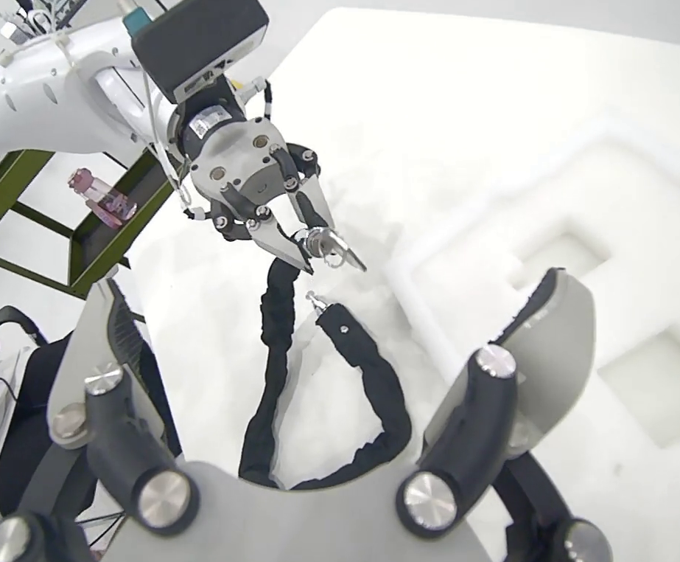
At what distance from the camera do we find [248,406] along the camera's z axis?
366mm

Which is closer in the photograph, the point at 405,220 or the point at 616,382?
the point at 616,382

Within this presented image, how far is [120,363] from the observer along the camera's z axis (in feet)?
0.279

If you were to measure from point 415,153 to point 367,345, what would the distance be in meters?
0.213

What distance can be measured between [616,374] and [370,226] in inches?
9.32

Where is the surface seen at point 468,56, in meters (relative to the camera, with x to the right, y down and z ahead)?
(0.146, -0.257, 0.391)

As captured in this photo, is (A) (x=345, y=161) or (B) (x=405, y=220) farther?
(A) (x=345, y=161)

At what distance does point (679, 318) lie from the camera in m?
0.196

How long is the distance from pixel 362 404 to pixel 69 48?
0.385 m

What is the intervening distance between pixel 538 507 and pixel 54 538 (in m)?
0.100

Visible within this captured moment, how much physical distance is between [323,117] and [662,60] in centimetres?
36.7

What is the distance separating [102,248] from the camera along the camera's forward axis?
3.452 feet

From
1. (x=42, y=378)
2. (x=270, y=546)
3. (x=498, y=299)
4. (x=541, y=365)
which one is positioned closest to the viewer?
(x=270, y=546)

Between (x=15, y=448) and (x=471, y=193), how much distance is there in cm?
89.0

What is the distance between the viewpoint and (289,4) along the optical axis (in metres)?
2.427

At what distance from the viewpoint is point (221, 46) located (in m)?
0.168

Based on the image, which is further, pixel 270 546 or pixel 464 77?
pixel 464 77

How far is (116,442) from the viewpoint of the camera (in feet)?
0.222

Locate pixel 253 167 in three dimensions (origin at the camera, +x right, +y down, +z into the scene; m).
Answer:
(-0.063, -0.080, 0.242)

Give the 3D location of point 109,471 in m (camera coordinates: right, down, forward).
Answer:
(-0.044, 0.037, 0.064)

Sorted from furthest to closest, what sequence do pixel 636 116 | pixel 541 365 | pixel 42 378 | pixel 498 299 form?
1. pixel 42 378
2. pixel 636 116
3. pixel 498 299
4. pixel 541 365

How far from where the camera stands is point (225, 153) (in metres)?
0.250

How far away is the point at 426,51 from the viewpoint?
429 mm
